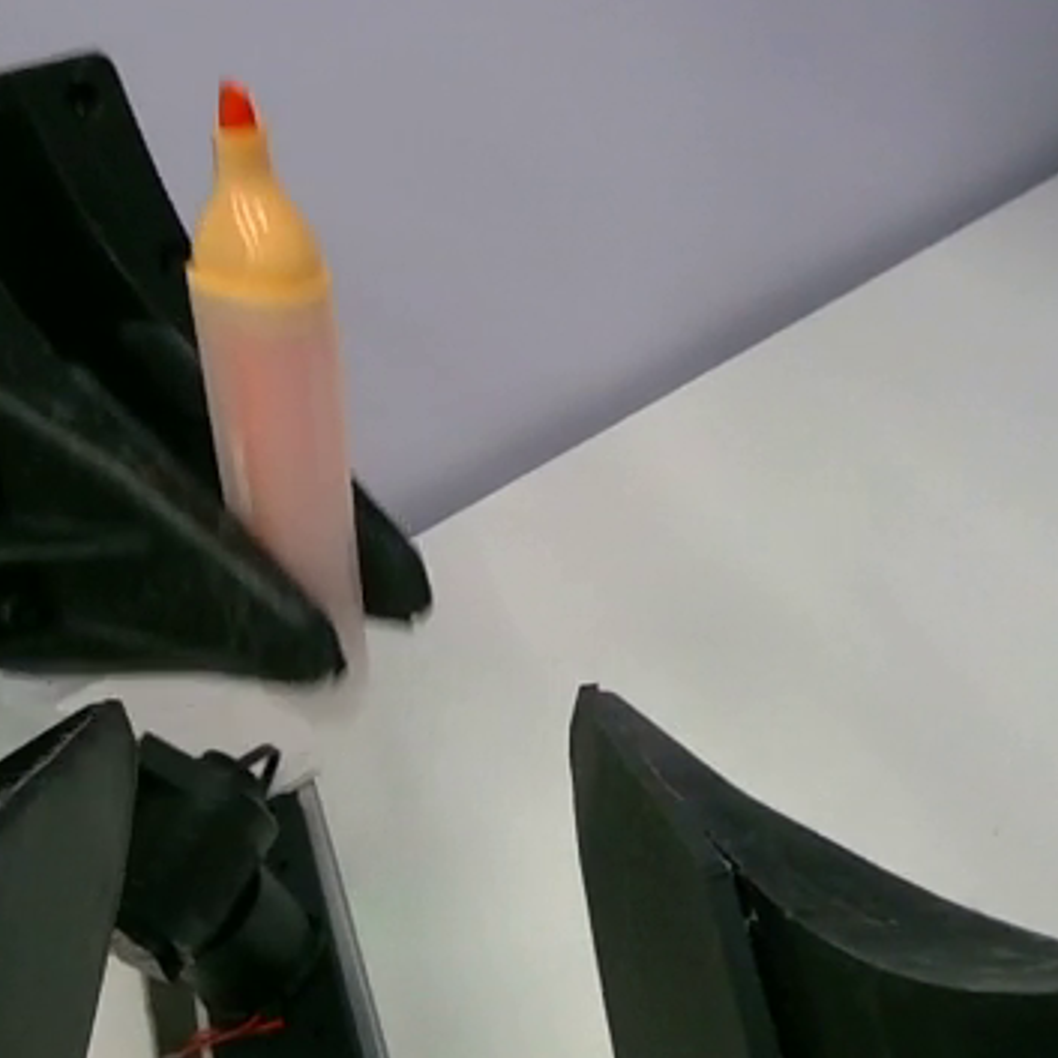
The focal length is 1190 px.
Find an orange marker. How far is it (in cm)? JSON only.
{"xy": [256, 274], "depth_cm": 16.2}
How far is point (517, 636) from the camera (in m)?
0.669
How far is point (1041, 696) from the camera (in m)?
0.501
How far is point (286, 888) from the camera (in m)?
0.602
